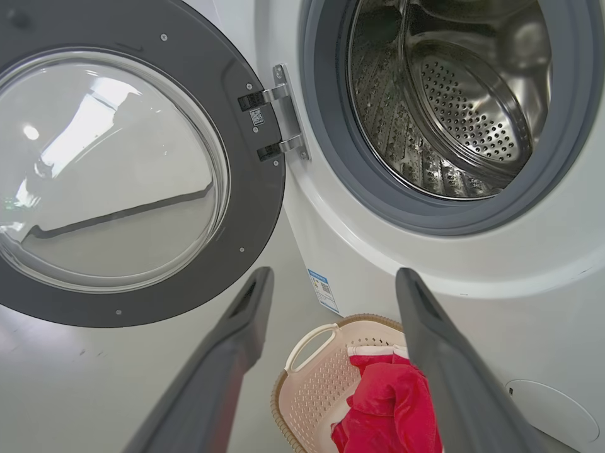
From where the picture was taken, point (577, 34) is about 21 centimeters away.
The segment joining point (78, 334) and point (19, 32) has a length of 101 centimeters.
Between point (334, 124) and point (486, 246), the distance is 28 centimeters.
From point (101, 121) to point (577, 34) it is 48 centimeters.
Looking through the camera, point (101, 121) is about 40 centimeters away.
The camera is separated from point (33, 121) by 37 centimeters.
